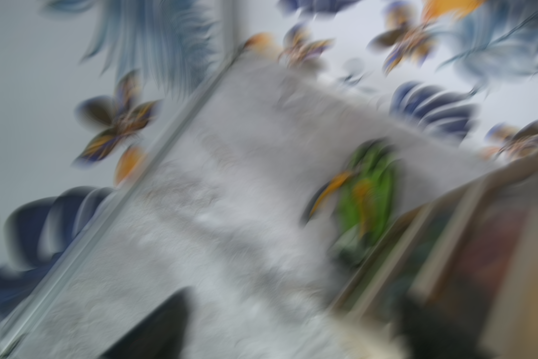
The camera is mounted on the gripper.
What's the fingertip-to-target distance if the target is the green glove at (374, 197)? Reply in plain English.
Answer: roughly 12.7 in
